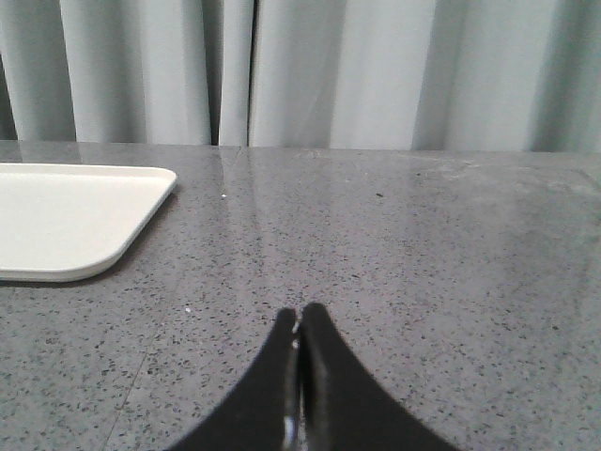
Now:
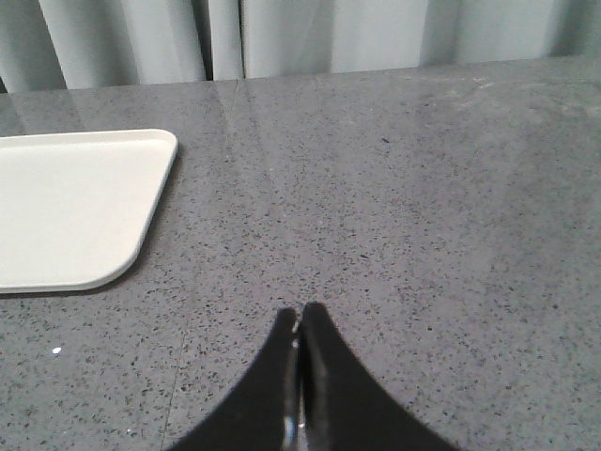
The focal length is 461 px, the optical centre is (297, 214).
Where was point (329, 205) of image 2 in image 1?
[321, 236]
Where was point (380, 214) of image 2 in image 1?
[373, 246]
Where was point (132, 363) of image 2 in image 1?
[97, 346]
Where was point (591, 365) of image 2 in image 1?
[598, 377]
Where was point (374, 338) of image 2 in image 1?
[363, 342]
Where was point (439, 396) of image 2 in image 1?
[434, 396]
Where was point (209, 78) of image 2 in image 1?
[214, 144]
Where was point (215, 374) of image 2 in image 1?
[187, 361]
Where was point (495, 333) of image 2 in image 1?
[493, 345]
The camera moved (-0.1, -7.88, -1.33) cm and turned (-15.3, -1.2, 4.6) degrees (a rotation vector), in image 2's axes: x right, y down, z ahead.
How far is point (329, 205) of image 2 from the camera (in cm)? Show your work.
In image 1: (321, 236)
Lens distortion: small
With the camera's turn undone = (321, 236) rotated by (15.3, 1.2, -4.6) degrees = (328, 109)
Parallax in y = 109 - 205 = -96 px
Pixels from centre = 109 - 214 = -105 px
Depth = (focal length * move down - pixels from centre * move ahead) / parallax = (461 * (-7.88) - (-105) * (-1.33)) / (-96) = (-3632.68 - 139.65) / (-96) = -3772.33 / (-96) = 39.3 cm
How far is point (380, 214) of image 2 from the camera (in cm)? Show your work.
In image 1: (373, 246)
Lens distortion: small
With the camera's turn undone = (373, 246) rotated by (15.3, 1.2, -4.6) degrees = (382, 115)
Parallax in y = 115 - 214 = -99 px
Pixels from centre = 115 - 214 = -99 px
Depth = (focal length * move down - pixels from centre * move ahead) / parallax = (461 * (-7.88) - (-99) * (-1.33)) / (-99) = (-3632.68 - 131.67) / (-99) = -3764.35 / (-99) = 38.0 cm
